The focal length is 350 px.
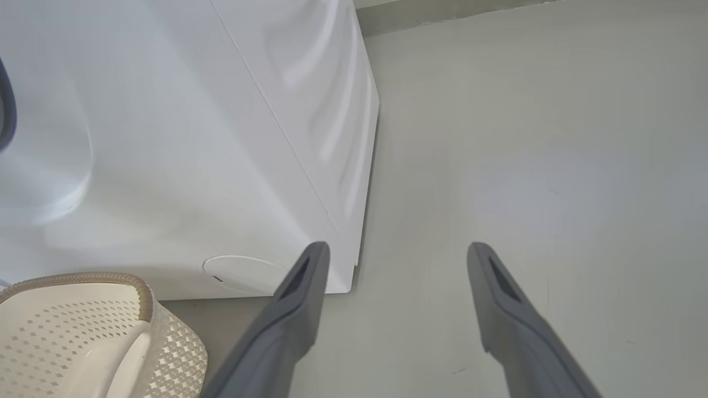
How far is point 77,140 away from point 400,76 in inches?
25.26

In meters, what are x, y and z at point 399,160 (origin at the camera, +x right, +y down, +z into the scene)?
(0.081, -0.066, 0.602)

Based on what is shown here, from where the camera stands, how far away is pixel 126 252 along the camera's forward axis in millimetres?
403

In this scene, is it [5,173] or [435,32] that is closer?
[5,173]

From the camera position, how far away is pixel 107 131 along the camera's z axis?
10.21 inches

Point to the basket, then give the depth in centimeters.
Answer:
(60, 359), 51.2 centimeters

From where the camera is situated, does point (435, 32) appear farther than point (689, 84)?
Yes

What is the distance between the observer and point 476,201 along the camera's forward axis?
496 mm

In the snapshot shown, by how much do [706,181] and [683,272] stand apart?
152 millimetres

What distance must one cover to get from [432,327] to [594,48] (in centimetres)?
66.3

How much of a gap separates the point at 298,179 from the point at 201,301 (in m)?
0.301

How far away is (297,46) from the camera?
351 mm

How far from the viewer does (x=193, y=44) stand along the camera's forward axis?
8.44 inches

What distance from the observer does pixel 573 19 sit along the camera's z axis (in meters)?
0.752

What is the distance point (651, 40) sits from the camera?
61.9 cm

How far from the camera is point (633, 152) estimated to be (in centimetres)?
46.6

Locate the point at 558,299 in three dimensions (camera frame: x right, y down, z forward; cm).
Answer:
(22.9, 11.3, 37.0)
